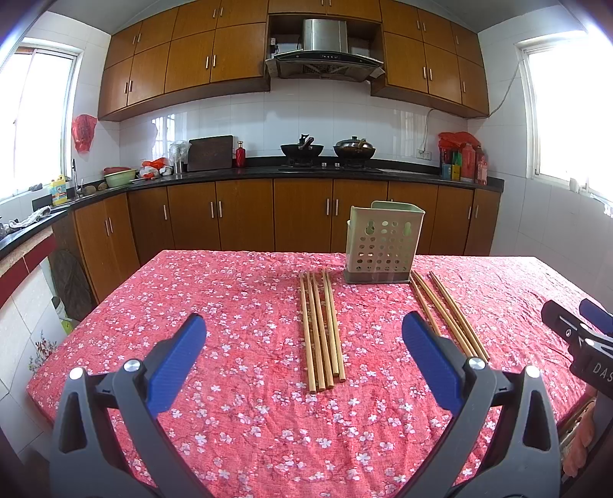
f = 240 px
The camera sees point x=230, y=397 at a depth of 20 centimeters.
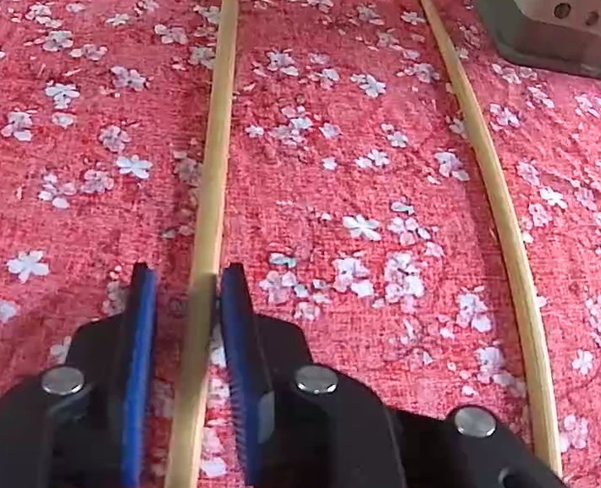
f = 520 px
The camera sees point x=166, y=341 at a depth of 13 centimeters.
